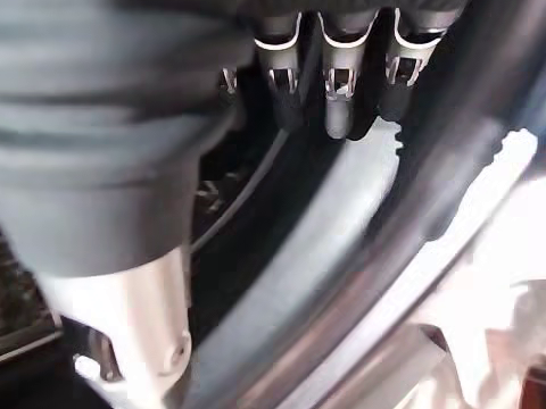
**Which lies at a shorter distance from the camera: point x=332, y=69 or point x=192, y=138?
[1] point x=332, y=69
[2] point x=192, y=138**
[2]

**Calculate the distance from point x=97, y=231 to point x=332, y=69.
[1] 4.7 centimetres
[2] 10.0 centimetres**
[2]

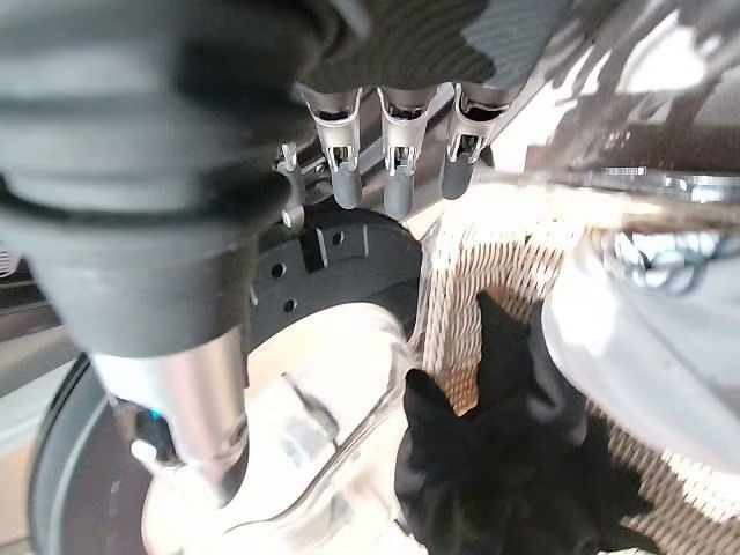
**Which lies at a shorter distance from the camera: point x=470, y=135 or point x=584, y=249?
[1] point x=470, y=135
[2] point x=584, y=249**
[1]

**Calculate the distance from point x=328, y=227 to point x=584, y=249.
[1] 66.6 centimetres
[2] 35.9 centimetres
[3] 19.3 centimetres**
[3]

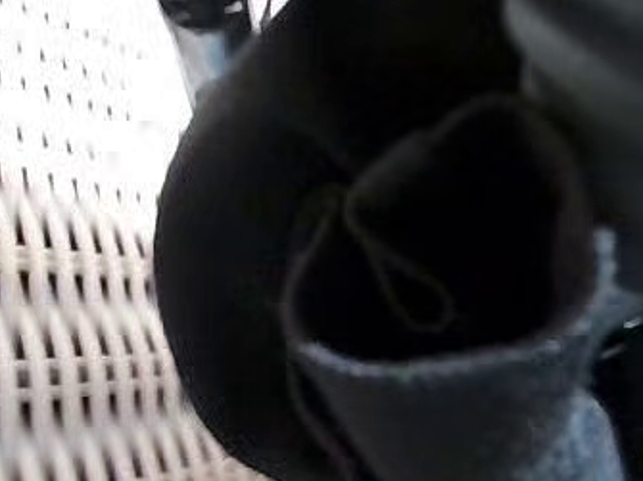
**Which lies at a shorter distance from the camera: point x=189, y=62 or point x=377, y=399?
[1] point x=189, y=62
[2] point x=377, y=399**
[2]

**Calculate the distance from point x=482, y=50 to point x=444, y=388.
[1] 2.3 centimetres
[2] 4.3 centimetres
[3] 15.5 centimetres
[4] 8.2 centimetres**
[2]

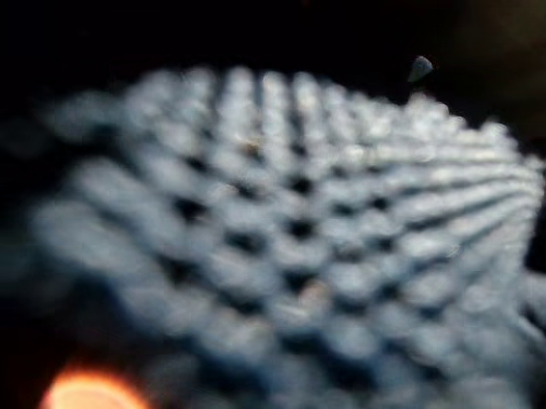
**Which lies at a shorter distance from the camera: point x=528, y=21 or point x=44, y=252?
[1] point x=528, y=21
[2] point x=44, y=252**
[2]

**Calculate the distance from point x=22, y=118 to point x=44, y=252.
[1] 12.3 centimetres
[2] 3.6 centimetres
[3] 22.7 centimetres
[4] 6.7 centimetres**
[2]

